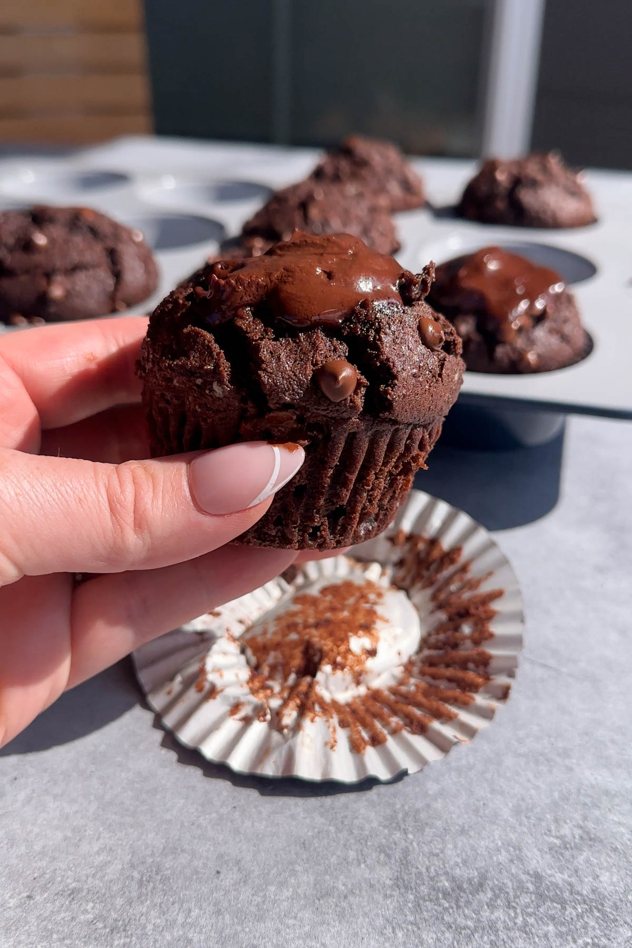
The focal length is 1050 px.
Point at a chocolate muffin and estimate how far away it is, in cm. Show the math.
Location: (306, 380)
Edge pixels: (169, 295), (428, 451)
Size in the image = sqrt((428 - 169)^2 + (451 - 295)^2) = 302 px
Actual size: about 6.9 cm
Depth = focal length * actual size / size in the image = 1050 * 6.9 / 302 = 24.0 cm
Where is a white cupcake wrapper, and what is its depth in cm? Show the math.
Location: (310, 744)
Edge pixels: (165, 724), (520, 596)
Size in the image = sqrt((520 - 165)^2 + (724 - 596)^2) = 377 px
Actual size: about 10.1 cm
Depth = focal length * actual size / size in the image = 1050 * 10.1 / 377 = 28.1 cm
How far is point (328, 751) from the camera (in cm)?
26.1
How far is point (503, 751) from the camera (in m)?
0.272
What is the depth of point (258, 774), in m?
0.260
